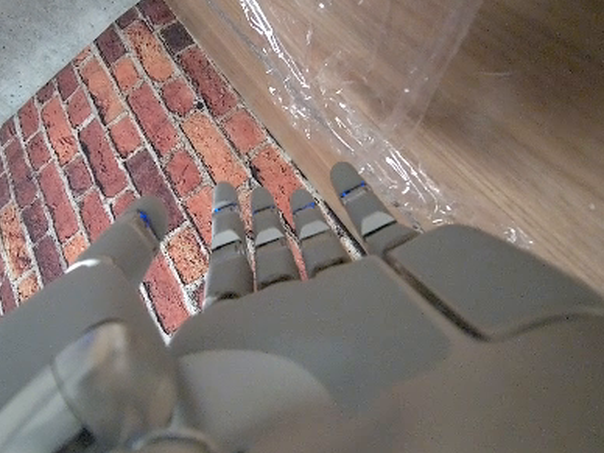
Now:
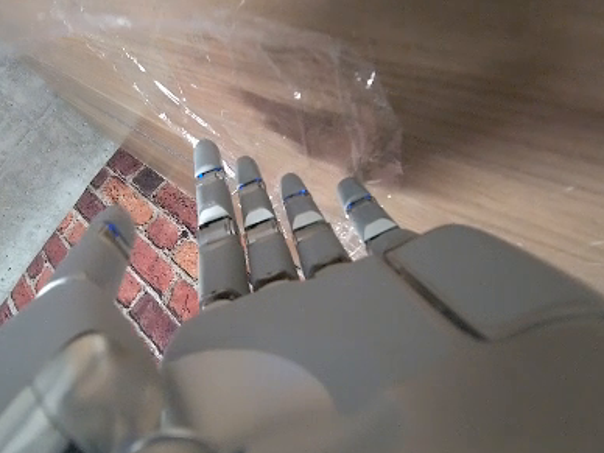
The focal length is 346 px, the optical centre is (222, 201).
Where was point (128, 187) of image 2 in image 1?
[154, 37]
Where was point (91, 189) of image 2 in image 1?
[115, 27]
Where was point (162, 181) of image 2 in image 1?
[191, 43]
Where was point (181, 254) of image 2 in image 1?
[191, 124]
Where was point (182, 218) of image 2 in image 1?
[202, 89]
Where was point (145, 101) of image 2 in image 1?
out of view
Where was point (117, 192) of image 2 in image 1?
[141, 39]
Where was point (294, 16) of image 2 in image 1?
out of view
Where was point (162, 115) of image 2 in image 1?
out of view
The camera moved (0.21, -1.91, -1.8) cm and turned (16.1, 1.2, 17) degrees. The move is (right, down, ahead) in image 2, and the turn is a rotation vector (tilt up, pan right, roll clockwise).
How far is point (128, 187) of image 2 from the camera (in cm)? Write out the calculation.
Same point in image 1: (154, 37)
Lens distortion: small, but non-square pixels can throw off triangulation
Depth ≈ 88.7 cm
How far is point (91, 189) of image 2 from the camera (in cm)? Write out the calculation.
Same point in image 1: (115, 27)
Lens distortion: small, but non-square pixels can throw off triangulation
Depth ≈ 94.0 cm
